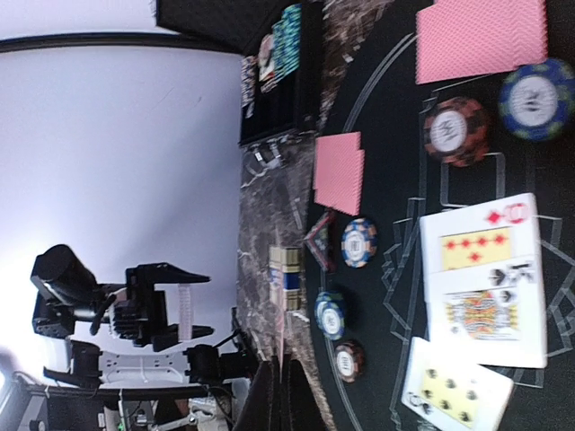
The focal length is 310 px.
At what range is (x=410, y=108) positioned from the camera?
0.704 feet

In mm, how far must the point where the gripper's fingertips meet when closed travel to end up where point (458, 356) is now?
144

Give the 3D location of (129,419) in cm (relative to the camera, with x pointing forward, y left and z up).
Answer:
(86.1, 54.5, -74.2)

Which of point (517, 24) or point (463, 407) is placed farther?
point (463, 407)

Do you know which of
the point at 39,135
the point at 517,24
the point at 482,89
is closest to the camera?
the point at 517,24

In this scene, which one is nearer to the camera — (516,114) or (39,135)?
(516,114)

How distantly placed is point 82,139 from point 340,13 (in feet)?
2.178

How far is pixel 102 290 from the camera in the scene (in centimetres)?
35.0

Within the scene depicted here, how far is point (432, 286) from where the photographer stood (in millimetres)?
195

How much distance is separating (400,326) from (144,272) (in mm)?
285

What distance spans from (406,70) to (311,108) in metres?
0.156

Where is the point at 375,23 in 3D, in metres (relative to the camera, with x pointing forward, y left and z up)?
(0.246, -0.092, 0.184)

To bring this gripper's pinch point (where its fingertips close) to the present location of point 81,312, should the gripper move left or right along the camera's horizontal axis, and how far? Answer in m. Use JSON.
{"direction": "left", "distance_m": 0.264}

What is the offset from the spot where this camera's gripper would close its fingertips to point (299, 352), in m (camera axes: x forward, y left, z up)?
(0.319, -0.029, -0.144)

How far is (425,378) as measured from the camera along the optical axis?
19.0cm

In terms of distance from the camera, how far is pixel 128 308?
0.882 ft

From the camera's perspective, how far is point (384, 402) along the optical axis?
0.230m

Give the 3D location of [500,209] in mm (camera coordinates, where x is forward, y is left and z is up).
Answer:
(145, -127, 4)

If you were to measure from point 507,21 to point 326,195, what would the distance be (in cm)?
25.3

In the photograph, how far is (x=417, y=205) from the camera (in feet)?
0.700

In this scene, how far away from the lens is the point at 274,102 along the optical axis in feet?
1.549

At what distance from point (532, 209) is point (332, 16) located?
31.9cm

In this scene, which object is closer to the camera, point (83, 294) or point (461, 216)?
point (461, 216)

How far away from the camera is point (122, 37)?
617mm

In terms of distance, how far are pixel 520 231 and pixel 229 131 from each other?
0.728m

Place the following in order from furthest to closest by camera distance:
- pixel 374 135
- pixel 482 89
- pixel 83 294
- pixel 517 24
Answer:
pixel 83 294 > pixel 374 135 > pixel 482 89 > pixel 517 24

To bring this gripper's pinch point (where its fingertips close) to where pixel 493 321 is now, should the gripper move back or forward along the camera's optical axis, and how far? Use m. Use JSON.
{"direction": "forward", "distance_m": 0.051}
